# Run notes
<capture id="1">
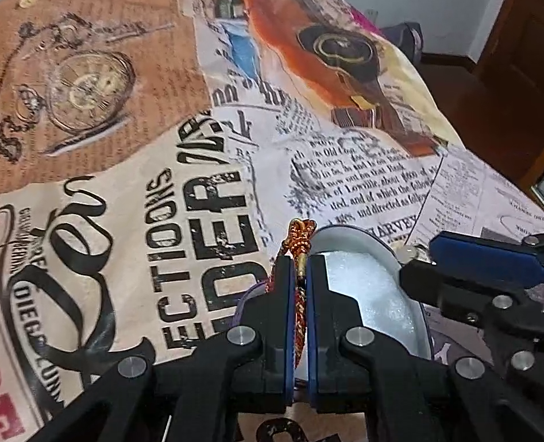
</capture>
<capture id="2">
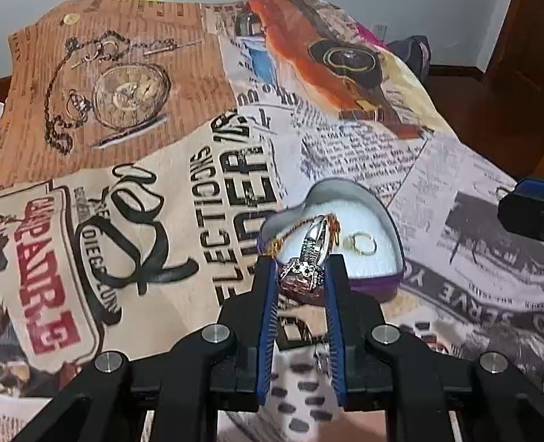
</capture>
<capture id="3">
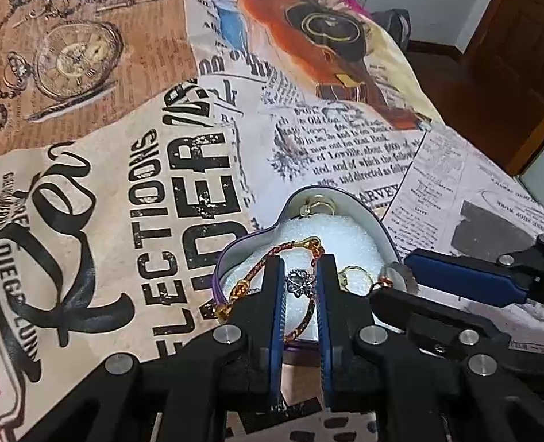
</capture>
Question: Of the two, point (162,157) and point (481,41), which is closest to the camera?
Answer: The nearer one is point (162,157).

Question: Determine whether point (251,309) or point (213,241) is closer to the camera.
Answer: Point (251,309) is closer.

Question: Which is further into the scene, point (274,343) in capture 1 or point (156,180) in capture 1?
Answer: Farther: point (156,180) in capture 1

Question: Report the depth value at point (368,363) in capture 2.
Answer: It's roughly 3.0 inches from the lens.

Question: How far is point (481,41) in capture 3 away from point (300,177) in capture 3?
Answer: Somewhere around 82.1 inches.

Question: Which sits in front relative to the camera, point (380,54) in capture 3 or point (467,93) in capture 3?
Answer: Going with point (380,54) in capture 3.

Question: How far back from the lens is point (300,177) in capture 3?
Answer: I'd say 9.7 inches.

